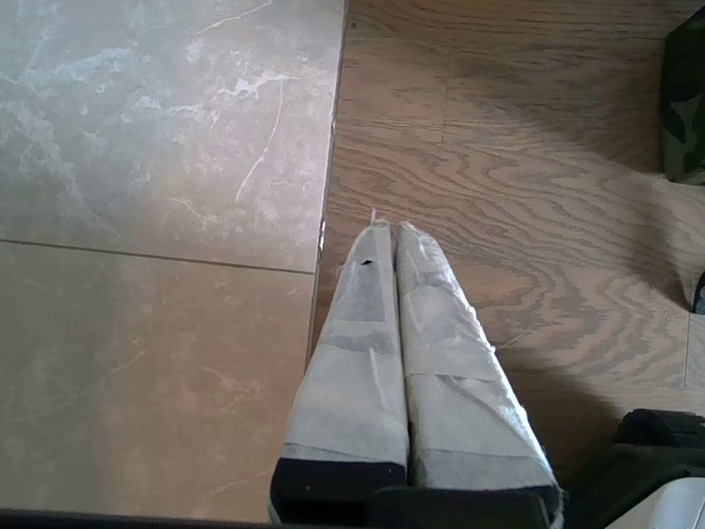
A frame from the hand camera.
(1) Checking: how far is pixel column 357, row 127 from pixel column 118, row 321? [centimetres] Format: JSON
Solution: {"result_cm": 36.1}
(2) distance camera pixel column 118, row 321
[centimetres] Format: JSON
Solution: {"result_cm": 58.8}
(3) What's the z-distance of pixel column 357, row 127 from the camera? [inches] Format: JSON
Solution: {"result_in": 24.1}
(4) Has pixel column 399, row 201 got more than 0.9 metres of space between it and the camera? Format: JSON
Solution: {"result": false}
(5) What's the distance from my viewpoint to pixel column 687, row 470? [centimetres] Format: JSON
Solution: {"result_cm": 34.6}
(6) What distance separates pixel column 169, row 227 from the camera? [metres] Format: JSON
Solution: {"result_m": 0.597}
